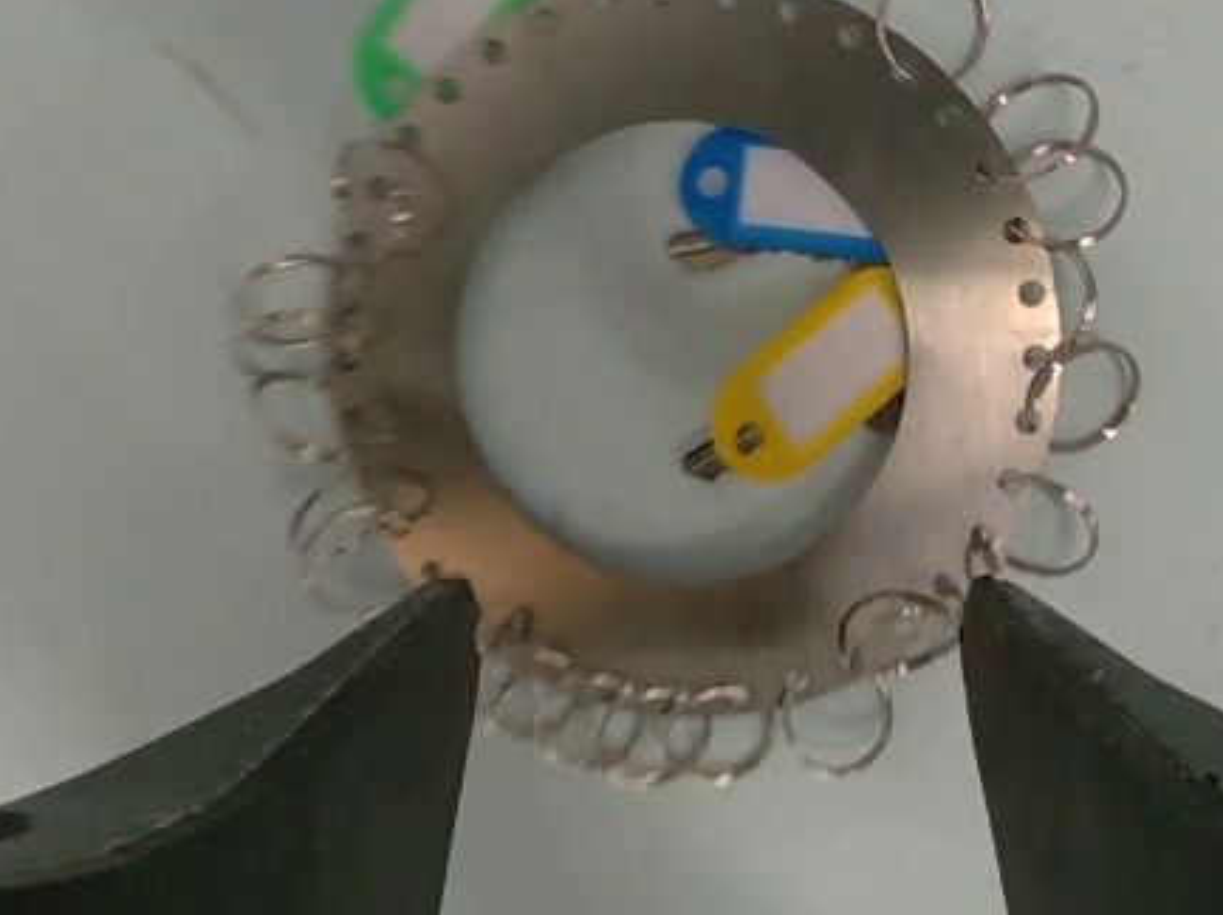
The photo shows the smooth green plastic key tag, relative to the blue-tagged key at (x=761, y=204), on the left.
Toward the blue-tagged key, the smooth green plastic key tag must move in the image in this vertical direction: down.
